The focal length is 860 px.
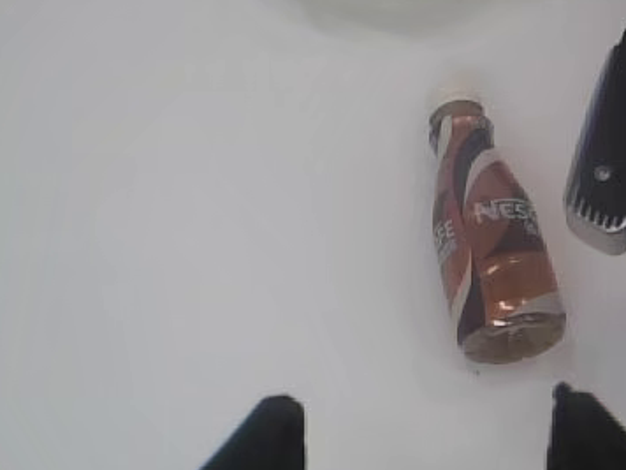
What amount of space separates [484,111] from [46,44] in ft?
0.977

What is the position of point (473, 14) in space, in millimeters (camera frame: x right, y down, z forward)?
(107, -147, 567)

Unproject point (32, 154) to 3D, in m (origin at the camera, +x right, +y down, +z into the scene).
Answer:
(-0.171, -0.050, 0.558)

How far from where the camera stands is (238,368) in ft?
1.564

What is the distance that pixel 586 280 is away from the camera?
1.547ft

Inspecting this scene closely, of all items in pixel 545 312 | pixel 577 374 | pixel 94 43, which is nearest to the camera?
pixel 545 312

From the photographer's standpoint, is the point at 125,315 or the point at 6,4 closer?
the point at 125,315

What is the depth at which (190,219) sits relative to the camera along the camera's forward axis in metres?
0.523

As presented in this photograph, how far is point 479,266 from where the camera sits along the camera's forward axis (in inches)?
16.72

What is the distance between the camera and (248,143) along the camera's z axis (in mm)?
542

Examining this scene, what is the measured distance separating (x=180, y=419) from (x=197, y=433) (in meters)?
0.013

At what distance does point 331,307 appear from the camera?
19.12 inches

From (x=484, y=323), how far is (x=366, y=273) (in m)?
0.096

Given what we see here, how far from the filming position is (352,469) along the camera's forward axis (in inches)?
17.48

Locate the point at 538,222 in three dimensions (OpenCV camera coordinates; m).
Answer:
(0.131, -0.007, 0.492)

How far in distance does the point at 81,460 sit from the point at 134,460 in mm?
27

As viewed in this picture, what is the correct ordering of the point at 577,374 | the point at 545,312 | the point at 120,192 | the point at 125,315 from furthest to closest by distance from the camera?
the point at 120,192, the point at 125,315, the point at 577,374, the point at 545,312

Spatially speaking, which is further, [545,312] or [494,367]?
[494,367]

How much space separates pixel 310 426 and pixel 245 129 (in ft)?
0.635

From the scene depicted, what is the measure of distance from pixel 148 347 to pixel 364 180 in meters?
0.156

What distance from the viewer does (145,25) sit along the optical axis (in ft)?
1.957

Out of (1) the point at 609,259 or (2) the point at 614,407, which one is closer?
(2) the point at 614,407

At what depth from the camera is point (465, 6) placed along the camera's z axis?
57.2 cm
